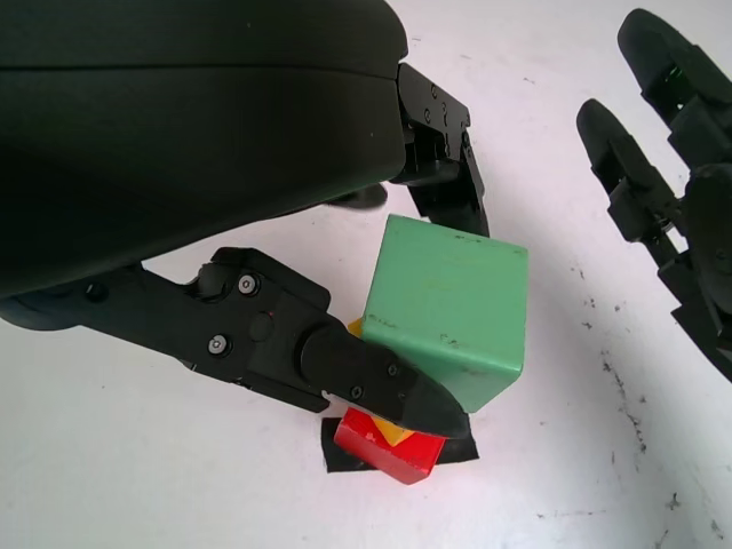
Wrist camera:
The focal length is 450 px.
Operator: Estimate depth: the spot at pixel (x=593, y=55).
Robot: I'd say 36.2 cm.
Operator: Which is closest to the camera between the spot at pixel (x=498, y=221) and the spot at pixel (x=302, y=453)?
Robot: The spot at pixel (x=302, y=453) is the nearer one.
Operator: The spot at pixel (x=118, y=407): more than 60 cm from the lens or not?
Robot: Nope
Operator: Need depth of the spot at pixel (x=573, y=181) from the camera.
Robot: Its depth is about 31.4 cm.
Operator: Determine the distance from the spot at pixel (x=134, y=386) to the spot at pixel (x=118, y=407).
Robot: The distance is about 1.3 cm.
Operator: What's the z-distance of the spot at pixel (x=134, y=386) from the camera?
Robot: Estimated at 24.4 cm.
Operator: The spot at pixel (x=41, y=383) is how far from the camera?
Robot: Looks like 24.0 cm.
